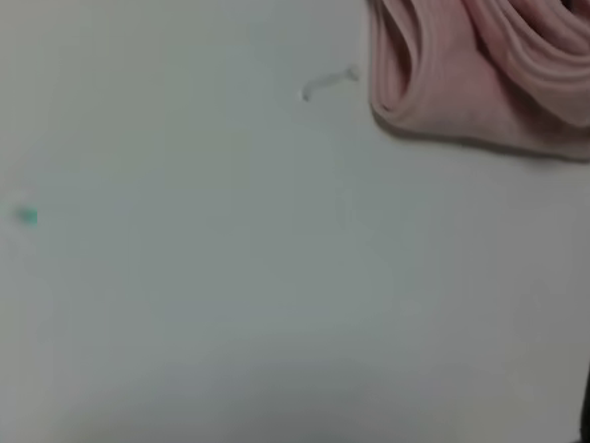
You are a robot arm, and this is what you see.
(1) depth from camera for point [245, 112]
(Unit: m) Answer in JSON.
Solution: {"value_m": 0.365}
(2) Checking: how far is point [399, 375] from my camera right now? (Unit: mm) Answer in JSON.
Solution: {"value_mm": 378}
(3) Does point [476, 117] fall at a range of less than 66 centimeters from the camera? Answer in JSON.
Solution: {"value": true}
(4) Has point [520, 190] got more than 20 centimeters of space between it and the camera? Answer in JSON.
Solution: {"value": true}
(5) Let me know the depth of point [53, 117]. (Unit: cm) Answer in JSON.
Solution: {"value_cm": 32.3}
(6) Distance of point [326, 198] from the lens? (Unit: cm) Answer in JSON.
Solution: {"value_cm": 37.7}
